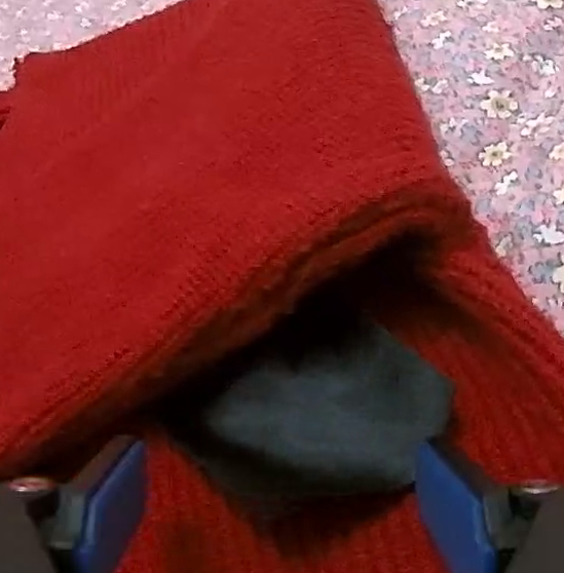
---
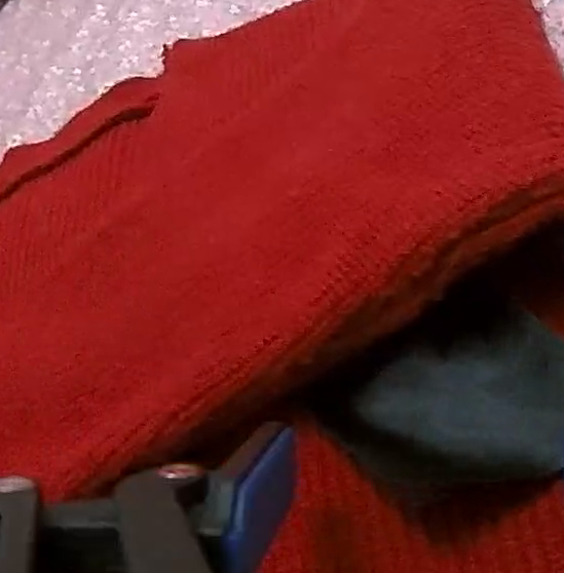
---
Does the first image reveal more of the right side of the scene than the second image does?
Yes
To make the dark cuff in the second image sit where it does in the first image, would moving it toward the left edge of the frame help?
Yes
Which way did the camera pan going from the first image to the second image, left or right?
Left
